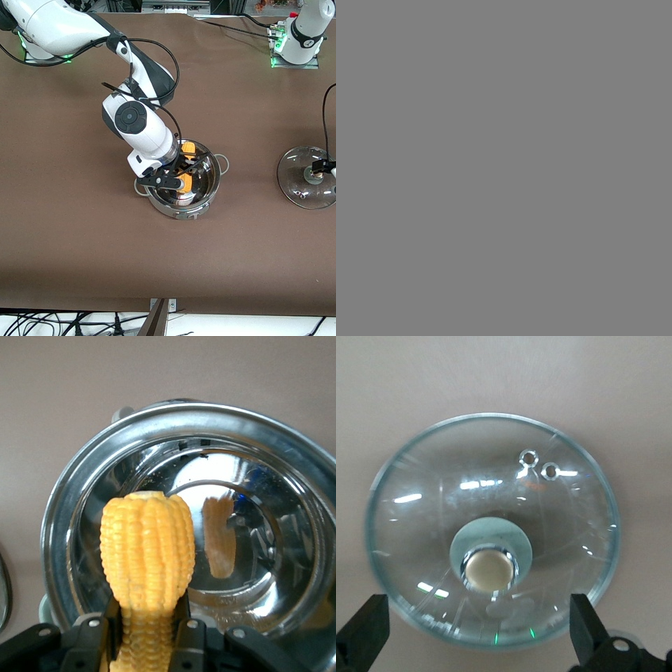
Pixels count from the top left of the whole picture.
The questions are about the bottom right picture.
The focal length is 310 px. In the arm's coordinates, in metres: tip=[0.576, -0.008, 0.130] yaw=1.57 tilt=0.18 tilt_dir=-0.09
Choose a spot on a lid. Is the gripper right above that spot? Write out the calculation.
Lid: pixel (427, 506)
Going straight down, the gripper lands at: (488, 532)
Gap right in the image ≈ -0.058 m
Gap up in the image ≈ 0.011 m
Image right, in the arm's axes = (cos(yaw), sin(yaw)) = (cos(1.57), sin(1.57)) = (0.001, 1.000)
Image up, in the arm's axes = (-sin(yaw), cos(yaw)) = (-1.000, 0.001)
Move = gap right × image right + gap up × image up = -0.058 × (0.001, 1.000) + 0.011 × (-1.000, 0.001) = (-0.011, -0.058) m
Target = tip + move = (0.576, -0.008) + (-0.011, -0.058) = (0.565, -0.066) m
Length of the move = √((-0.011)² + (-0.058)²) = 0.059 m
Lined up (within 0.02 m)? 0.059 ≥ 0.02, so no
